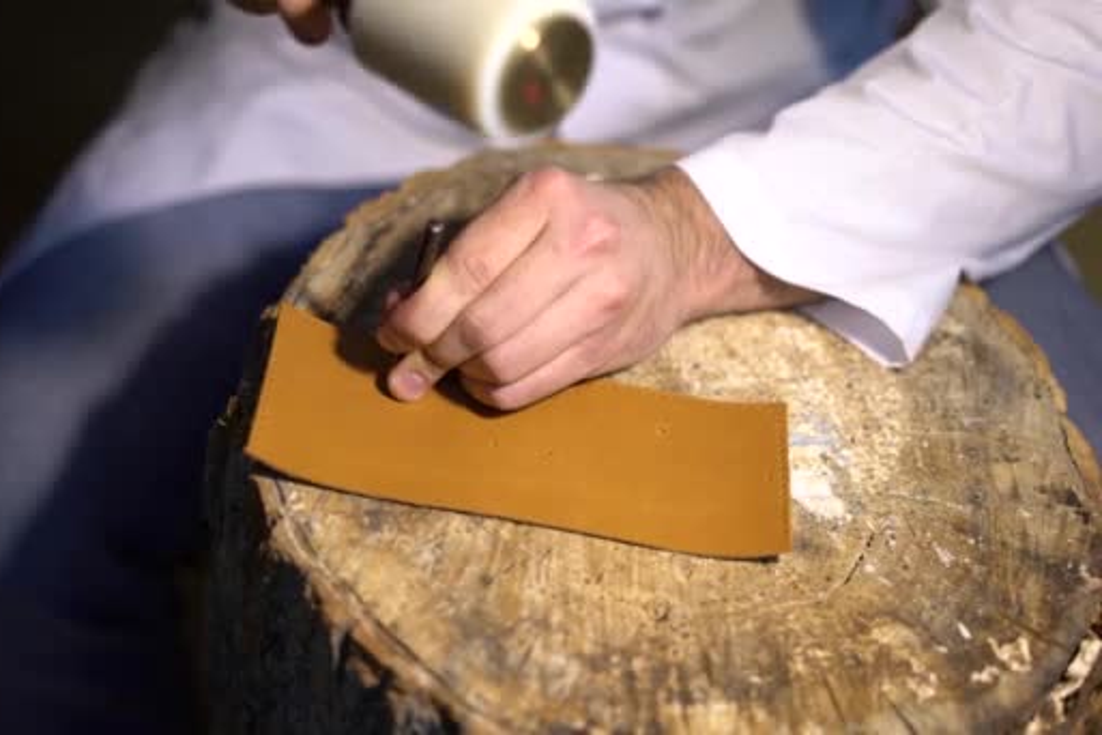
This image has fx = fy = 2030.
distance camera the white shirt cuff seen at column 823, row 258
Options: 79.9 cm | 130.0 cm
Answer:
79.9 cm
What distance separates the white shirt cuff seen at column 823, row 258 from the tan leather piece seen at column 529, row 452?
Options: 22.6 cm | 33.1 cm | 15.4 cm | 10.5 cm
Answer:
15.4 cm
